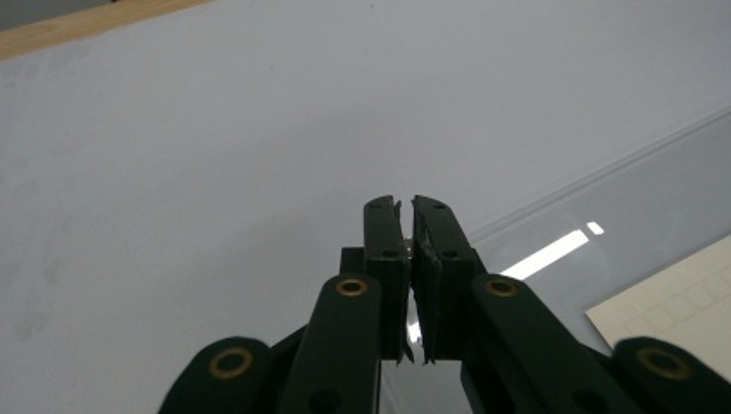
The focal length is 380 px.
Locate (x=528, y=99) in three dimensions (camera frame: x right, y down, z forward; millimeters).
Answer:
(90, -60, 206)

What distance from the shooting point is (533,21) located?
240mm

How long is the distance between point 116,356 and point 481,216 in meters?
0.161

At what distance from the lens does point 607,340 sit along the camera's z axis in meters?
0.141

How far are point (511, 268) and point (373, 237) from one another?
0.093 meters

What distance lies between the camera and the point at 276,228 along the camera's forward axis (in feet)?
0.557

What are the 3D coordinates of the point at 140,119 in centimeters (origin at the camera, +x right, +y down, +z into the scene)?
(-12.4, -4.8, 20.5)

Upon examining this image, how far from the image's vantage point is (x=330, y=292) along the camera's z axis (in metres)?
0.071

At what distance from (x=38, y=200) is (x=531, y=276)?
23.1cm

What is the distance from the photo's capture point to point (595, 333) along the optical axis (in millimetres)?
144

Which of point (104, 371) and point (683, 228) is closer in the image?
point (104, 371)

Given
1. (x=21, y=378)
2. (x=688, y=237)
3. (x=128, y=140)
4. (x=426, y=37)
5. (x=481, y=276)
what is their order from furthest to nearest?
(x=426, y=37) → (x=128, y=140) → (x=688, y=237) → (x=21, y=378) → (x=481, y=276)

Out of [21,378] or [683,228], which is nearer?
[21,378]

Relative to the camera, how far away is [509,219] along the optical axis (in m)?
0.169

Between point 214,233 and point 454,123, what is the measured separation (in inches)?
5.18

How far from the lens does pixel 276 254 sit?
164 millimetres

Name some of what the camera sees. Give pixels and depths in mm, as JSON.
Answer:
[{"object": "sheet", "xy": [673, 302], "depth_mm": 148}]

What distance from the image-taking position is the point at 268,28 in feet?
0.790
